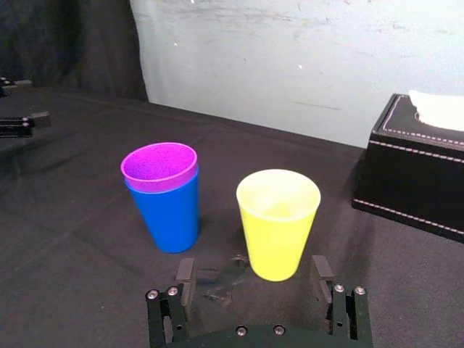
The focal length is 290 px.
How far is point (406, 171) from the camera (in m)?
0.271
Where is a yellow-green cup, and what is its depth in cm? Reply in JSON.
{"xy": [277, 222], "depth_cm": 19.6}
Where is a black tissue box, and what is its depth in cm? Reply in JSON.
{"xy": [420, 170], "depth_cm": 26.3}
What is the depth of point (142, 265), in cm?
26.8
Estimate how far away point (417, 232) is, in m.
0.290
